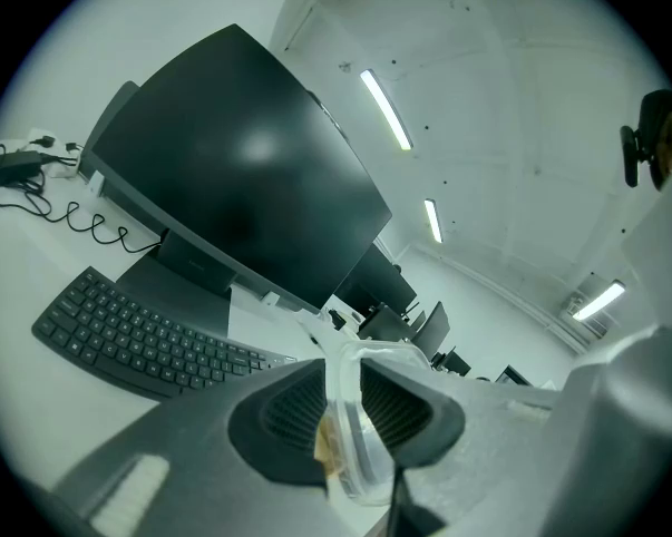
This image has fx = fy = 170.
> Find a monitor. Give the pixel, then the depth in metres.
(240,179), 0.22 m
